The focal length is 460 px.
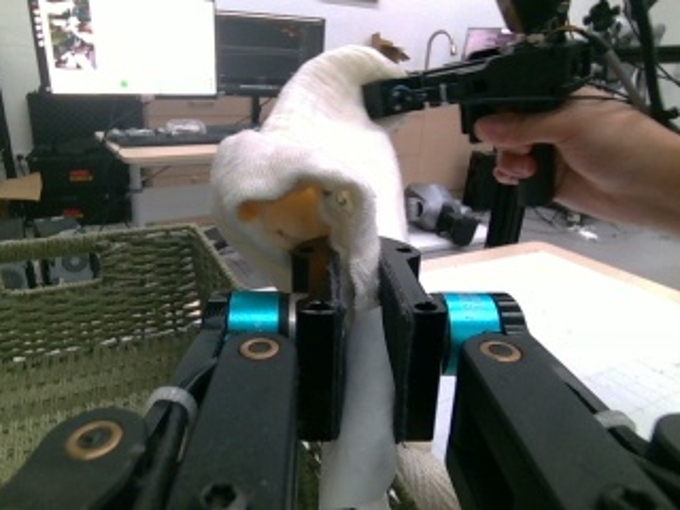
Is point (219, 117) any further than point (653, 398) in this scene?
Yes

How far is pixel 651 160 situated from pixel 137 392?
40.0cm

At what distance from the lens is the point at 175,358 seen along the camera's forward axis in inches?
16.63

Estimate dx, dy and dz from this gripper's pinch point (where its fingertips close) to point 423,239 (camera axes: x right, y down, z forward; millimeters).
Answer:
(464, -96, 2525)

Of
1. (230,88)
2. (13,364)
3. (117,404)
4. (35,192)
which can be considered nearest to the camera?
(117,404)

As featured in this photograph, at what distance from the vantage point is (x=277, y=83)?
1.941 m

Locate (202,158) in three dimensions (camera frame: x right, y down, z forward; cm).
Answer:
(-45.3, -31.8, 148.2)

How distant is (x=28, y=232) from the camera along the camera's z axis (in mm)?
1578

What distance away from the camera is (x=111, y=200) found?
8.191ft

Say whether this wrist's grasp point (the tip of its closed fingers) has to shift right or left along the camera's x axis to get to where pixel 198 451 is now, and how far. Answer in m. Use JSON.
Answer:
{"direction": "left", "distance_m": 0.018}

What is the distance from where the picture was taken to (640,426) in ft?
1.322

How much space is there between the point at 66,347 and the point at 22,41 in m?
2.713

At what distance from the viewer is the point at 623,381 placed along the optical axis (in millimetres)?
462

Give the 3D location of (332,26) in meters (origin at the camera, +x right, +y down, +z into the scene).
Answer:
(-0.052, -1.461, 2.929)

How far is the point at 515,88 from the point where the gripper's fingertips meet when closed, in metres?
0.228

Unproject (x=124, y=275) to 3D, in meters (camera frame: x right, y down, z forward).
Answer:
(-0.202, 0.019, 0.416)

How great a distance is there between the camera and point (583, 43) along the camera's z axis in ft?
0.926

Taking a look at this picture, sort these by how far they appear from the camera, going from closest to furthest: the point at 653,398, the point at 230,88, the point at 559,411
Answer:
the point at 559,411 → the point at 653,398 → the point at 230,88

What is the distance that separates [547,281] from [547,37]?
456 mm

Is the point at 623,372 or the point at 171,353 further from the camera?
the point at 623,372

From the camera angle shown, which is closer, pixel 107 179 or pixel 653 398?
pixel 653 398

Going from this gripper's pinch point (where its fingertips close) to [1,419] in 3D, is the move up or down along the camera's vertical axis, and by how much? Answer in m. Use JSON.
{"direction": "down", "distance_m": 0.120}

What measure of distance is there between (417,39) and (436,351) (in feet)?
11.707

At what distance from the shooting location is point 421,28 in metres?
3.240

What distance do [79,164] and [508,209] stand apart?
2142 mm

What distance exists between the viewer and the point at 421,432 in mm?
85

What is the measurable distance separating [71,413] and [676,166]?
1.444ft
